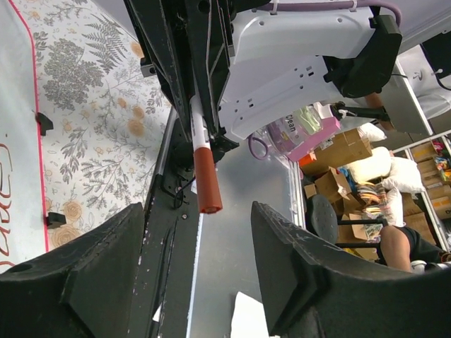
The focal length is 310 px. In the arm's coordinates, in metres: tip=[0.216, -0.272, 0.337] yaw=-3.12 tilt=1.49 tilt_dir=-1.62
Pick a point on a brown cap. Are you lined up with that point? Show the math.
Brown cap: at (206, 180)
Going straight down, the gripper lands at: (1, 300)
Error right in the image ~ 0.004 m
Error up in the image ~ 0.018 m
Image right, in the arm's axes = (cos(yaw), sin(yaw)) = (cos(-3.12), sin(-3.12)) = (-1.000, -0.022)
Image up, in the arm's axes = (-sin(yaw), cos(yaw)) = (0.022, -1.000)
Move = error right * image right + error up * image up = 0.004 * (-1.000, -0.022) + 0.018 * (0.022, -1.000) = (-0.004, -0.018) m
New position = tip + move = (0.216, -0.272) + (-0.004, -0.018) = (0.212, -0.290) m
Length of the move = sqrt((-0.004)**2 + (-0.018)**2) = 0.018 m
Lined up (within 0.02 m)? 0.018 < 0.02, so yes
